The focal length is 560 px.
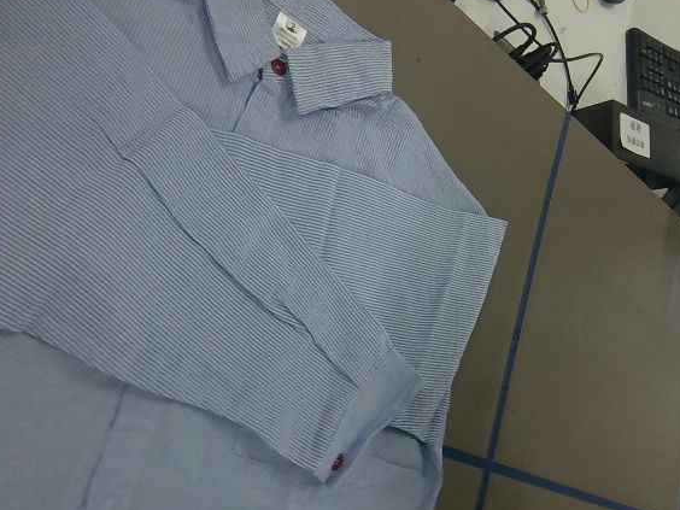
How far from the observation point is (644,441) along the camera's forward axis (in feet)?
2.300

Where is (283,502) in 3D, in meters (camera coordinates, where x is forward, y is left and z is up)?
(0.407, 0.041, -0.180)

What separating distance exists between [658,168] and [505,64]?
39.8 centimetres

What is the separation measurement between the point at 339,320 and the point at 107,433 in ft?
0.598

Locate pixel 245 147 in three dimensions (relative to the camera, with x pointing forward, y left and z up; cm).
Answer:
(40.6, 6.8, 7.8)

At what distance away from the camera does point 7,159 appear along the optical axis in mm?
319

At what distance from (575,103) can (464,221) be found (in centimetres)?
42.6

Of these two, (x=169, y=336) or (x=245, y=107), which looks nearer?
(x=169, y=336)

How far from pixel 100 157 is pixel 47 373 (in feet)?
0.437

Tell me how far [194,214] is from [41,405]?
0.148 metres

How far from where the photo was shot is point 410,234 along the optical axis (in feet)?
1.616

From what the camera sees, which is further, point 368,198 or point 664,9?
point 664,9

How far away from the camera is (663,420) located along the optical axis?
0.732 meters

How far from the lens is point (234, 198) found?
39.9cm

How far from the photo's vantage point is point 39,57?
1.095 feet

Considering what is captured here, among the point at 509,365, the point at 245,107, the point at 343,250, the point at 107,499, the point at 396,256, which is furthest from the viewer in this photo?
the point at 509,365

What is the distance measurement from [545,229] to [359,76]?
281 millimetres

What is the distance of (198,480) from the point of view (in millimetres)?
373

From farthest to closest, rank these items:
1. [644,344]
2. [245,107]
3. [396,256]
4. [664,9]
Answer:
1. [664,9]
2. [644,344]
3. [396,256]
4. [245,107]

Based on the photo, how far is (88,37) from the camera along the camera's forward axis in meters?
0.350

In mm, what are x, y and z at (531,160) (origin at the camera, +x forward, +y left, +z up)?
(603, -205, 101)

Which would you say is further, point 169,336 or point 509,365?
point 509,365

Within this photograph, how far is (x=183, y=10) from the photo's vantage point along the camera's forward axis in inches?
15.26
